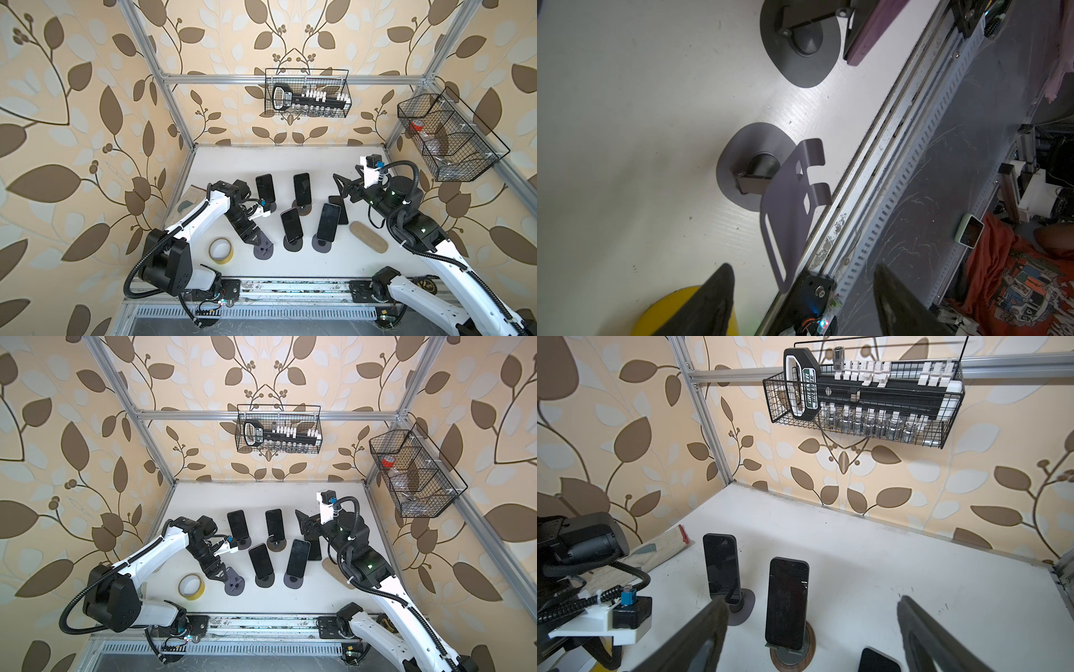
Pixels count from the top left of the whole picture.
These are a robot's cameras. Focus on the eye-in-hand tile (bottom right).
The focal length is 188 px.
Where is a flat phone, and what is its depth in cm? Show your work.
Pixel: (878, 660)
Edges: (860, 659), (895, 659)
Apparent size = 895 - 860 = 35 px
Physical size ≈ 6.7 cm
Distance = focal length * physical size / apparent size = 188 * 6.7 / 35 = 36.0 cm
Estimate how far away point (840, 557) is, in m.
0.540
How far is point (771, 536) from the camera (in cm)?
61.4
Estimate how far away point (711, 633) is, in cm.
8.1
